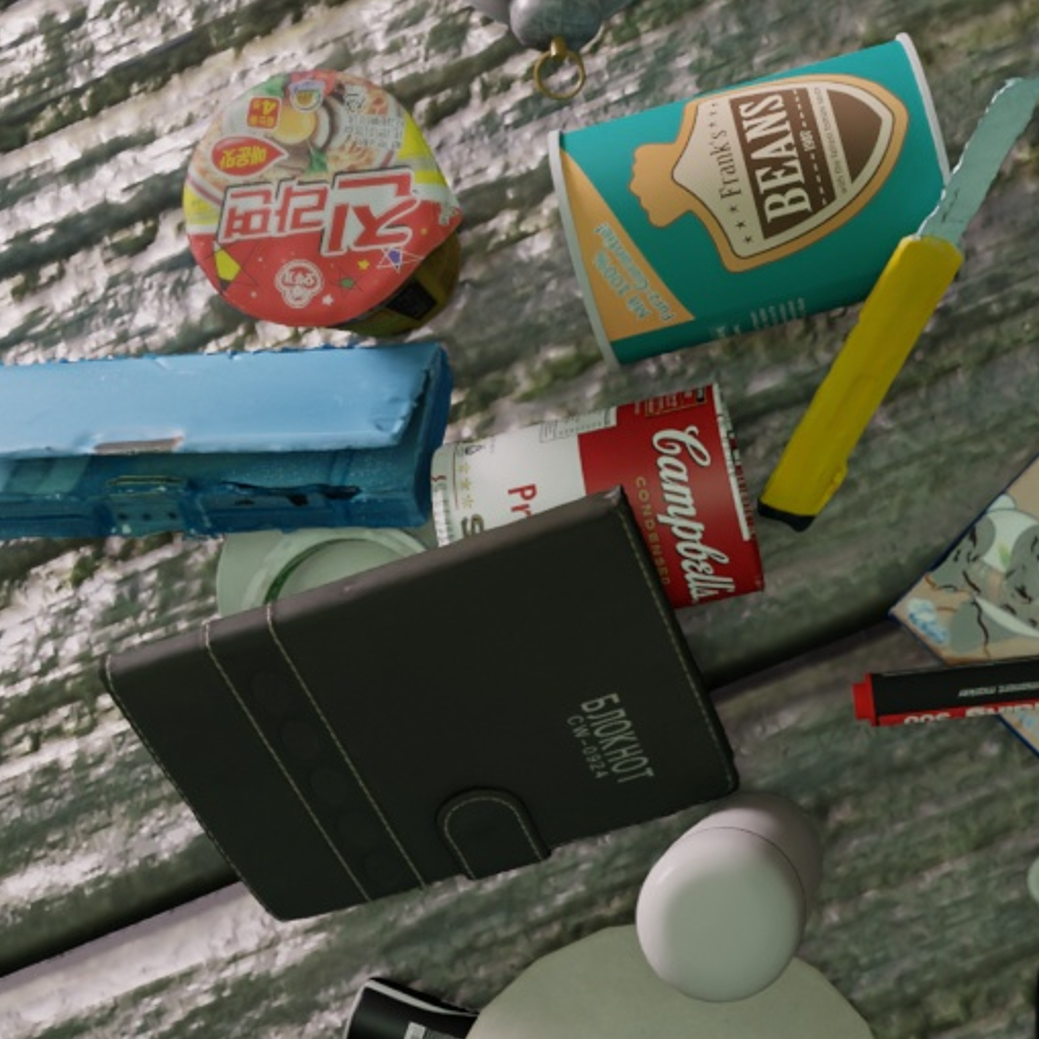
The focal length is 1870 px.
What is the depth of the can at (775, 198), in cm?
74.7
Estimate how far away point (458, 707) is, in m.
0.721
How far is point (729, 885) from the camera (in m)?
0.637
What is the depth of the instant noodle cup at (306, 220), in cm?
76.4
